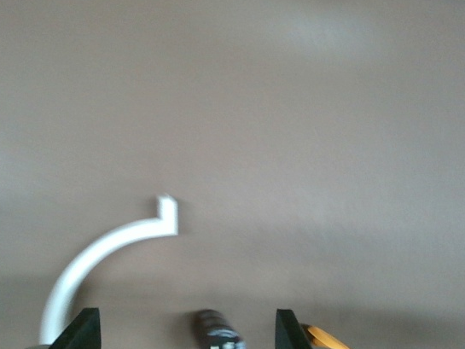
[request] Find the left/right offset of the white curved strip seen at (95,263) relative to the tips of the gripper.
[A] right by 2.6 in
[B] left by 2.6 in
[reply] B
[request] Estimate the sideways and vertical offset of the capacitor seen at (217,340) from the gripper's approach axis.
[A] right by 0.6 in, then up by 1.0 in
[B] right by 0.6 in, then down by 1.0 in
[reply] B
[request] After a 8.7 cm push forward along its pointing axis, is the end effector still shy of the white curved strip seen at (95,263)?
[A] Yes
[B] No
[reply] B
